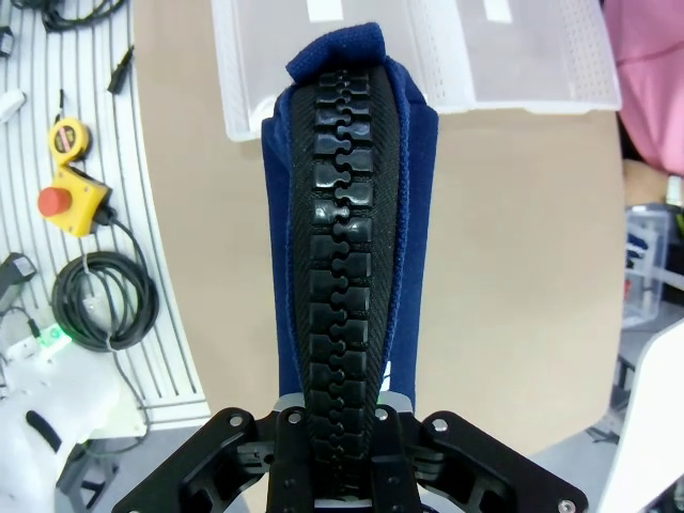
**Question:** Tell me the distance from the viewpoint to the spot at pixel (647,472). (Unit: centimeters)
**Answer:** Somewhere near 63.2 centimeters.

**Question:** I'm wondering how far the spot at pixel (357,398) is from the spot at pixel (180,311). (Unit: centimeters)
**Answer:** About 35.7 centimeters.

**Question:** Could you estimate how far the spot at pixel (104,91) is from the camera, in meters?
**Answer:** About 0.447 meters.

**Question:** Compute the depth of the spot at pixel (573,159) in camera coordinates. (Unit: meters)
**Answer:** 0.423 meters.

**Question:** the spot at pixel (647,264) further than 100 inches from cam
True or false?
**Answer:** False.

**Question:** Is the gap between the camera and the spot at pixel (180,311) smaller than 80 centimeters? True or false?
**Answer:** True.

